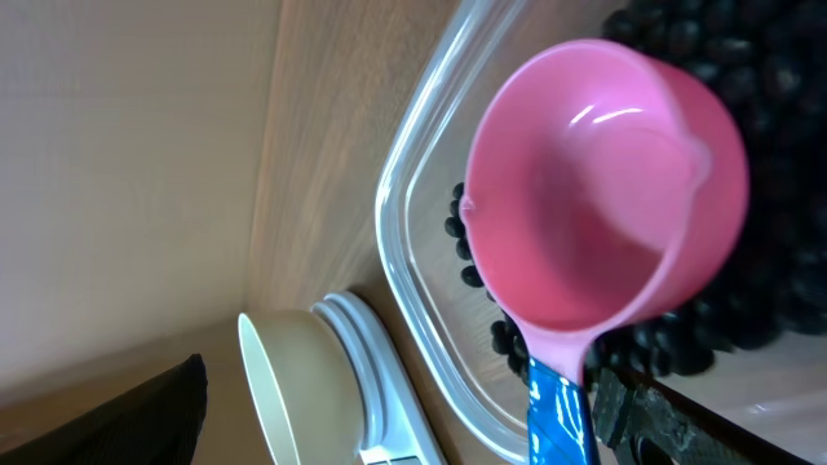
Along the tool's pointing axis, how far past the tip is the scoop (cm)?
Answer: Approx. 4.8 centimeters
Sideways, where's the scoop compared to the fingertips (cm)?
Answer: 5.9 centimeters to the right
